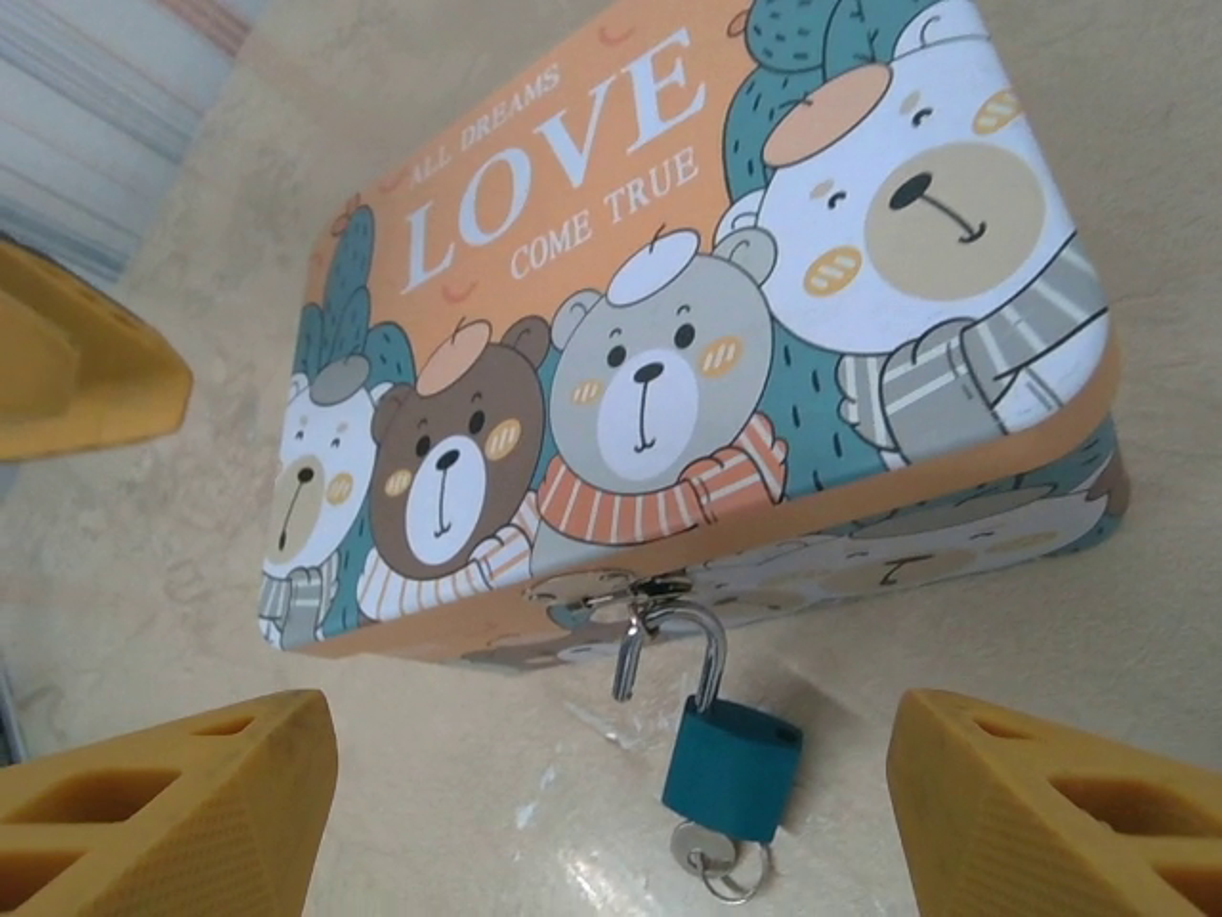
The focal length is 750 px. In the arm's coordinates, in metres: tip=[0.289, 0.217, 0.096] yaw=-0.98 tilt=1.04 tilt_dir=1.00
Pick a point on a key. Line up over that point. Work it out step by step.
Key: pixel (711, 864)
Going straight down, the gripper lands at: (844, 761)
Error right in the picture ≈ -0.033 m
Error up in the picture ≈ -0.020 m
Picture right, in the arm's axes = (cos(yaw), sin(yaw)) = (cos(-0.98), sin(-0.98)) = (0.557, -0.830)
Picture up, in the arm's axes = (-sin(yaw), cos(yaw)) = (0.830, 0.557)
Move = error right × picture right + error up × picture up = -0.033 × (0.557, -0.830) + (-0.020) × (0.830, 0.557) = (-0.035, 0.016) m
Goal = tip + move = (0.289, 0.217) + (-0.035, 0.016) = (0.254, 0.233) m
Distance to move = √((-0.035)² + 0.016²) = 0.038 m
Lined up already (within 0.02 m)? 0.038 ≥ 0.02, so no
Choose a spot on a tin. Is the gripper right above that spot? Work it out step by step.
Tin: pixel (631, 325)
Going straight down, the gripper lands at: (844, 761)
Error right in the picture ≈ -0.002 m
Error up in the picture ≈ 0.067 m
Picture right, in the arm's axes = (cos(yaw), sin(yaw)) = (cos(-0.98), sin(-0.98)) = (0.557, -0.830)
Picture up, in the arm's axes = (-sin(yaw), cos(yaw)) = (0.830, 0.557)
Move = error right × picture right + error up × picture up = -0.002 × (0.557, -0.830) + 0.067 × (0.830, 0.557) = (0.054, 0.039) m
Goal = tip + move = (0.289, 0.217) + (0.054, 0.039) = (0.343, 0.256) m
Distance to move = √(0.054² + 0.039²) = 0.067 m
Lined up (within 0.02 m)? 0.067 ≥ 0.02, so no
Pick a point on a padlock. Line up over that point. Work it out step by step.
Padlock: pixel (732, 765)
Going straight down, the gripper lands at: (844, 761)
Error right in the picture ≈ -0.015 m
Error up in the picture ≈ -0.001 m
Picture right, in the arm's axes = (cos(yaw), sin(yaw)) = (cos(-0.98), sin(-0.98)) = (0.557, -0.830)
Picture up, in the arm's axes = (-sin(yaw), cos(yaw)) = (0.830, 0.557)
Move = error right × picture right + error up × picture up = -0.015 × (0.557, -0.830) + (-0.001) × (0.830, 0.557) = (-0.009, 0.012) m
Goal = tip + move = (0.289, 0.217) + (-0.009, 0.012) = (0.280, 0.229) m
Distance to move = √((-0.009)² + 0.012²) = 0.015 m
Lined up already (within 0.02 m)? 0.015 < 0.02, so yes
